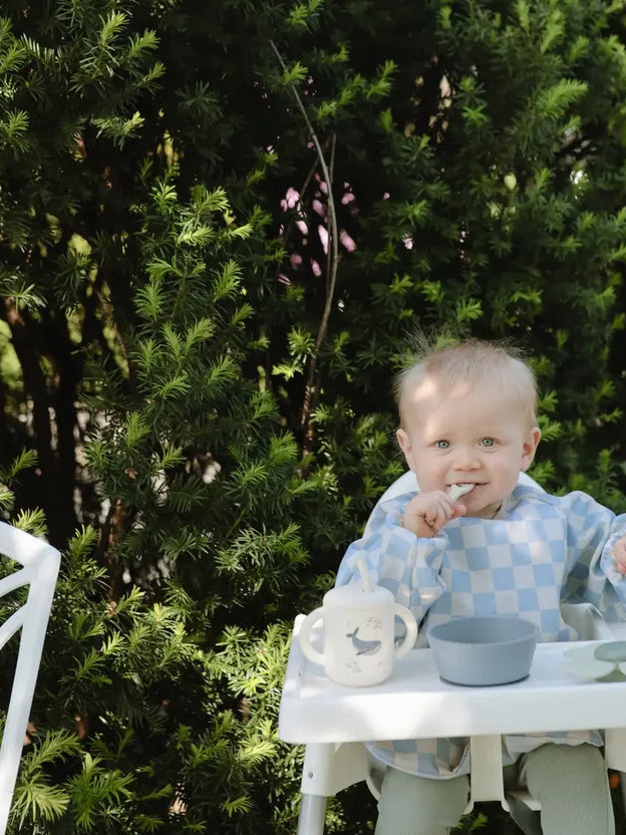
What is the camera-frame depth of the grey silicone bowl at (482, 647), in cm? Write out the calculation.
Edges: (428, 644), (537, 641)
Physical span across the view ~ 13.5 cm
Apparent span = sqrt((537 - 428)**2 + (644 - 641)**2) = 109 px
Focal length ~ 1230 px
Distance = focal length * physical span / apparent span = 1230 * 13.5 / 109 = 152.3 cm
